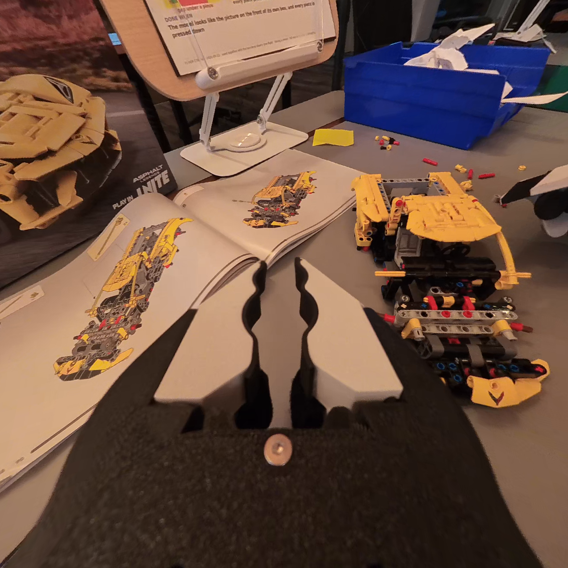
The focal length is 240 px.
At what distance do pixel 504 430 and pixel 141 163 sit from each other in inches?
18.32

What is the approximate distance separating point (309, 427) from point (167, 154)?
53.8 centimetres

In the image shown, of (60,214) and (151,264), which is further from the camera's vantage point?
(60,214)

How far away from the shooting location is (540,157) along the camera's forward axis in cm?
38.0

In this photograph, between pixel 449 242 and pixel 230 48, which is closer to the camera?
pixel 449 242

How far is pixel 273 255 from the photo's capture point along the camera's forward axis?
10.05 inches

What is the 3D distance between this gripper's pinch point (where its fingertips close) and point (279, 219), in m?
0.161

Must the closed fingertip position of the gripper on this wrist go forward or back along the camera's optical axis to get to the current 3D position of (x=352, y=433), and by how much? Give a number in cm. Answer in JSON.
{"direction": "back", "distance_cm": 10.0}

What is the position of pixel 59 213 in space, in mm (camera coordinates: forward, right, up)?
(280, -264, 82)

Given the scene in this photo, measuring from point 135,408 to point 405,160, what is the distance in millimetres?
483

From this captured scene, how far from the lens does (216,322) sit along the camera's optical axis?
3.44 inches

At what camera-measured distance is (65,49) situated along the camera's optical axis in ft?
0.772

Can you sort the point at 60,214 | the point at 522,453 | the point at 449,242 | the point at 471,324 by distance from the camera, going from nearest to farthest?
1. the point at 522,453
2. the point at 471,324
3. the point at 449,242
4. the point at 60,214

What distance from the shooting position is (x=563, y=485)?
0.141 meters

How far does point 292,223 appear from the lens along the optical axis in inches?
11.61

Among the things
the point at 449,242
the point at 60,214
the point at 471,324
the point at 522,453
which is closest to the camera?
the point at 522,453

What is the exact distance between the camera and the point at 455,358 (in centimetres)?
17.1

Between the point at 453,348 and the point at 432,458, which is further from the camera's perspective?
the point at 453,348

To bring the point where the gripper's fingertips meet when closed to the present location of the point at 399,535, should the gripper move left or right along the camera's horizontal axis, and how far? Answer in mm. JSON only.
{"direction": "right", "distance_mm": 19}

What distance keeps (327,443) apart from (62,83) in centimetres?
38.5

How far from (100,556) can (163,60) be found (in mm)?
398

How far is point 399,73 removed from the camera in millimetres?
409

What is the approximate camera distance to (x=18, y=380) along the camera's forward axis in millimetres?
199

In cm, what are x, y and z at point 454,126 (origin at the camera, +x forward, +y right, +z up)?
(40.1, 28.7, 26.6)

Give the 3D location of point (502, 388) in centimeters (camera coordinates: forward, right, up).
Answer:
(14.9, 13.7, -6.5)

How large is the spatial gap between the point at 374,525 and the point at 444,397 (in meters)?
0.038

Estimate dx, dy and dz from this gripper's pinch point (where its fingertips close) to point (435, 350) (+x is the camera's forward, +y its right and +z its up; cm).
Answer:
(1.5, 10.6, -6.1)
